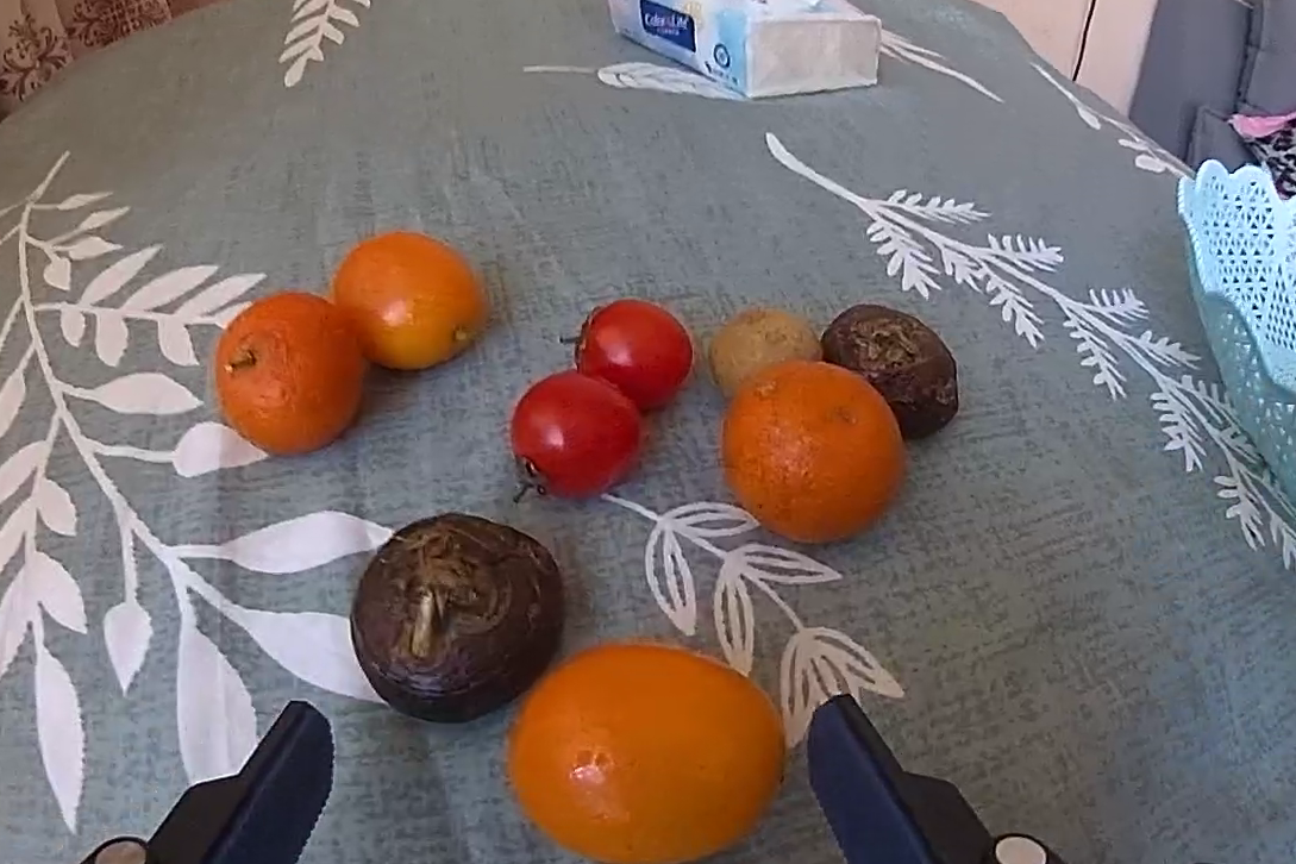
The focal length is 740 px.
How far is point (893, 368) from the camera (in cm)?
16.4
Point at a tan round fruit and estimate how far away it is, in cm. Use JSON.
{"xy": [765, 336], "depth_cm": 16.5}
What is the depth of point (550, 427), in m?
0.15
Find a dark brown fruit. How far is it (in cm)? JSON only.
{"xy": [461, 599], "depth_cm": 12.6}
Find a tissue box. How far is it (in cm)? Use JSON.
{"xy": [699, 13], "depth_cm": 28.2}
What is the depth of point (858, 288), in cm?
21.1
